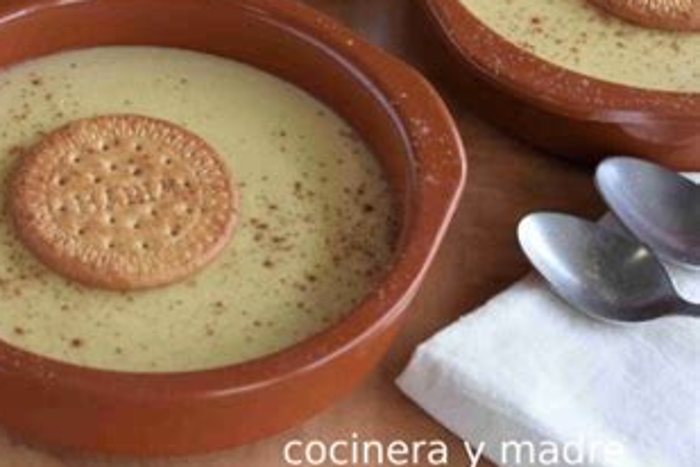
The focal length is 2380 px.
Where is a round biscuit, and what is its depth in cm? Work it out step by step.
Position in the image: (123, 202)
Opposite edges: (7, 196), (236, 207)
Size in the image = √((236 − 7)² + (207 − 196)²) = 229 px
True size ≈ 6.5 cm
Distance from the camera = focal length × true size ÷ size in the image = 2380 × 6.5 ÷ 229 = 67.6 cm
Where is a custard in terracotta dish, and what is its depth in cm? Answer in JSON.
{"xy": [146, 209], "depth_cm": 67.5}
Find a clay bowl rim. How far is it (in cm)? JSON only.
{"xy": [3, 357], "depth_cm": 61.8}
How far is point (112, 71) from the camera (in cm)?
72.0
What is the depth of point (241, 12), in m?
0.714
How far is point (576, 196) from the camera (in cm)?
72.4
